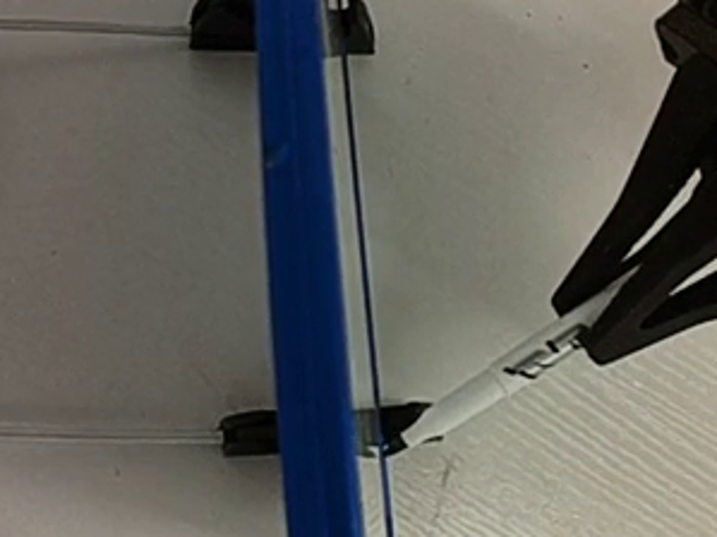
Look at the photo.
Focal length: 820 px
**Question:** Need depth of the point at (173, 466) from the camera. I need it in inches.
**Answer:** Depth: 10.3 in.

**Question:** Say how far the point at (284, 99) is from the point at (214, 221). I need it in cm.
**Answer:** 23.1 cm

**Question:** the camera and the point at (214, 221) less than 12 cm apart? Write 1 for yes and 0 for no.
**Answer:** 0

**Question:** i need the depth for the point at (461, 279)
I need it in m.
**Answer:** That's 0.308 m.

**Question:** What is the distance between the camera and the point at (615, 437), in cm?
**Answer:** Around 30.2 cm.

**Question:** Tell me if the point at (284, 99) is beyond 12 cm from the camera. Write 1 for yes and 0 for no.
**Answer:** 0

